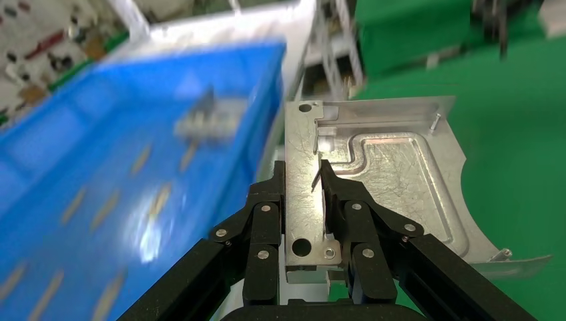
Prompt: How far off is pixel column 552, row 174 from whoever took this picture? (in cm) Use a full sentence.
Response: The z-distance from the camera to pixel column 552, row 174 is 45.0 cm.

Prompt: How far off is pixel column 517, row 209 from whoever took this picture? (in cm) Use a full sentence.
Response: The z-distance from the camera to pixel column 517, row 209 is 43.5 cm.

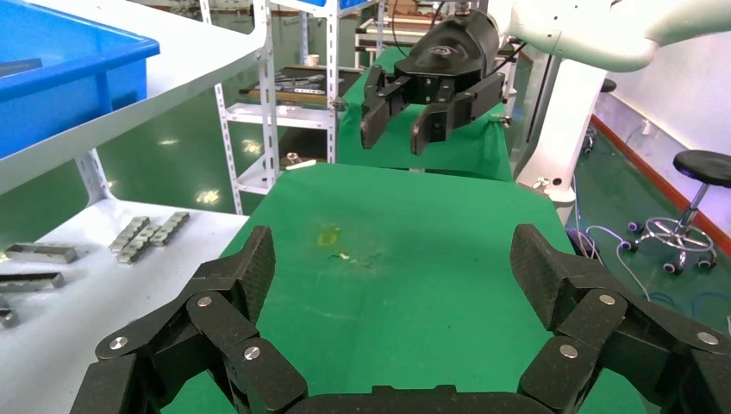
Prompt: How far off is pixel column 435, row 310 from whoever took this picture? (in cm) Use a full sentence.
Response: The z-distance from the camera to pixel column 435, row 310 is 53.3 cm.

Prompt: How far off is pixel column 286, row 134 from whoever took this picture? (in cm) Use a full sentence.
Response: The z-distance from the camera to pixel column 286, row 134 is 277.7 cm.

